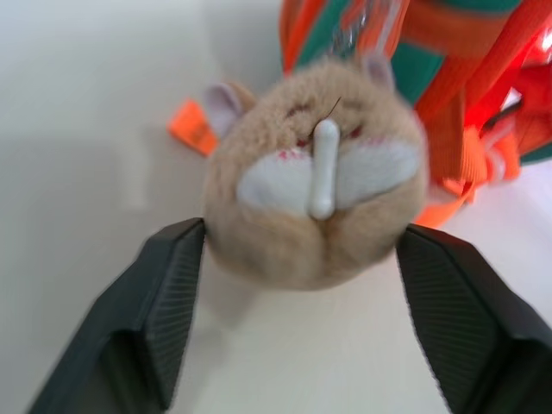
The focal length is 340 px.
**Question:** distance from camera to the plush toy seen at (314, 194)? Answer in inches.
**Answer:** 3.5 inches from the camera.

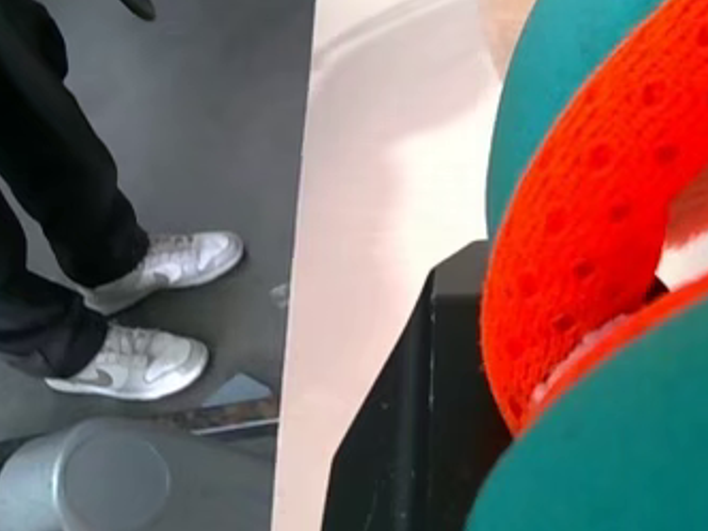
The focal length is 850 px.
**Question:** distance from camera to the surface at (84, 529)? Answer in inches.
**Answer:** 15.0 inches from the camera.

